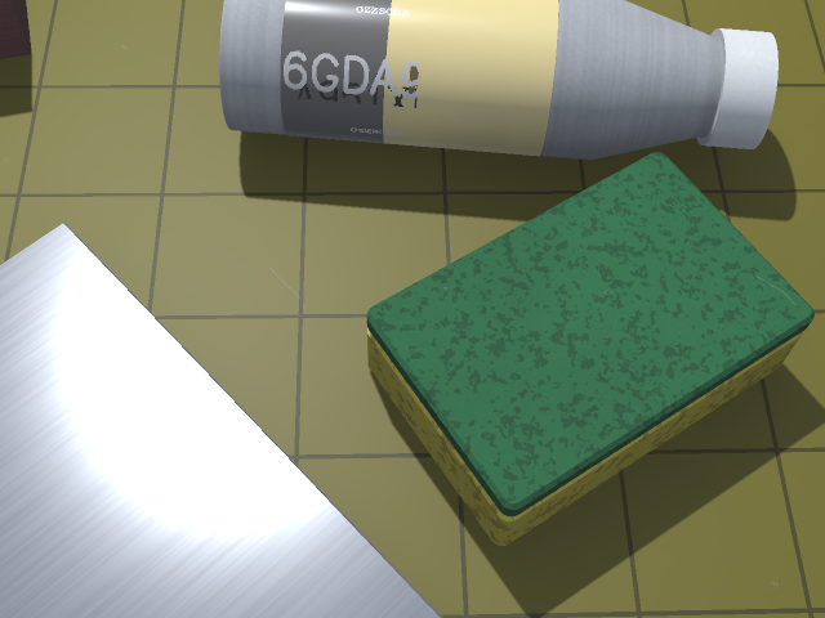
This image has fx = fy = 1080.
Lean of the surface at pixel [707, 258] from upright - 90°
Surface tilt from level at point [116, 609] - 0°
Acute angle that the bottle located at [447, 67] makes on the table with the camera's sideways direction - 5°
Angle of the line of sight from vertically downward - 30°
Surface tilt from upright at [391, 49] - 54°
